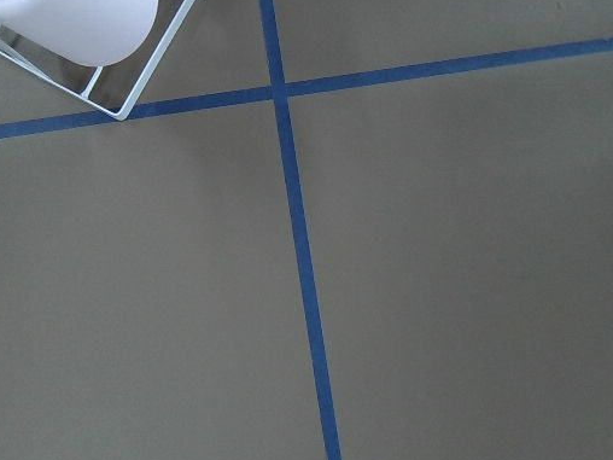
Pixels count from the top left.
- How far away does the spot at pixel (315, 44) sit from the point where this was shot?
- 396 millimeters
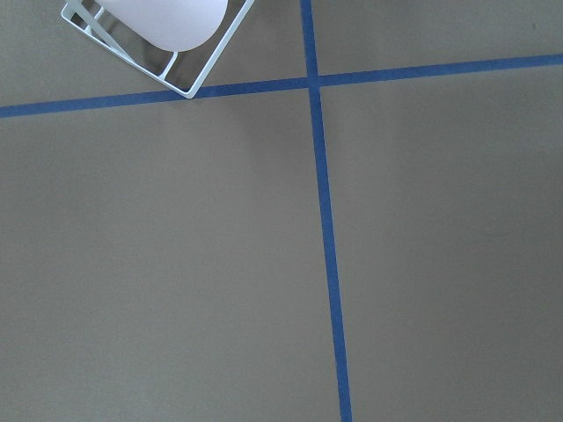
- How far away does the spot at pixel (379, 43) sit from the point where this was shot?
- 369 millimeters
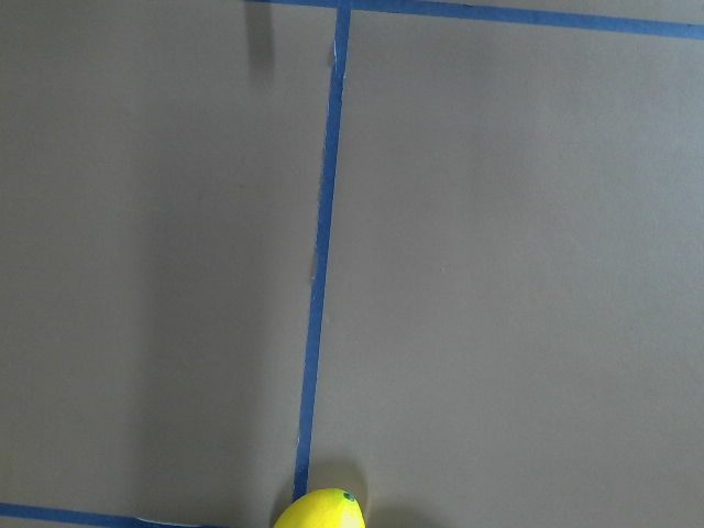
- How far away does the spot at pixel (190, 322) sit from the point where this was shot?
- 375 millimeters
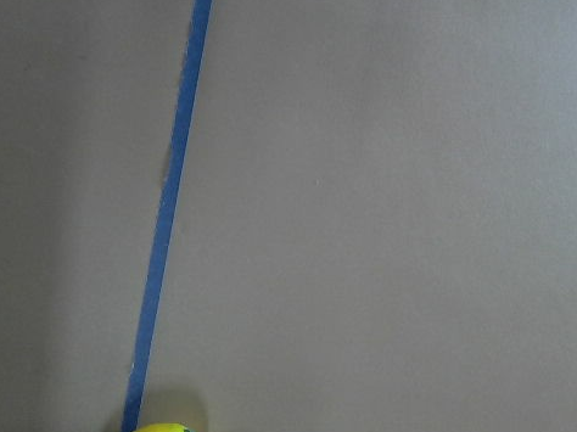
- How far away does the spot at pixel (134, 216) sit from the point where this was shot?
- 341 millimeters
